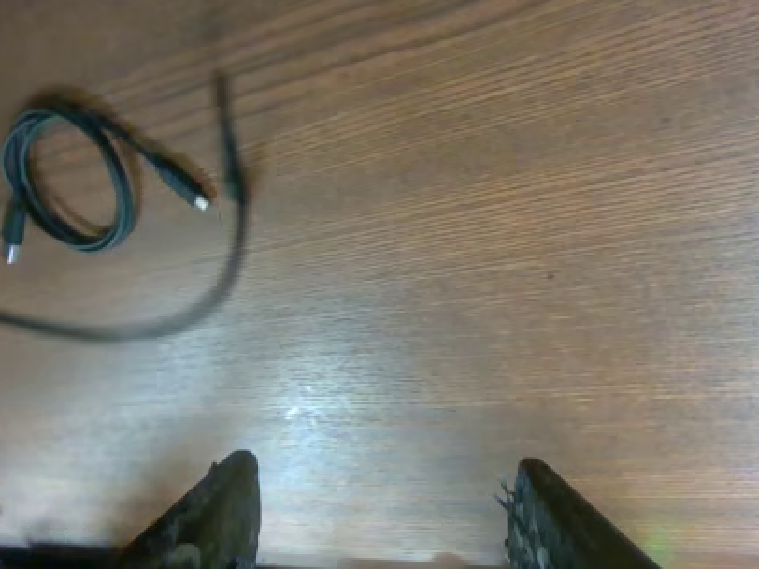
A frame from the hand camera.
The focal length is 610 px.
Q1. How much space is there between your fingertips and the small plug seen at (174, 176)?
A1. 264 millimetres

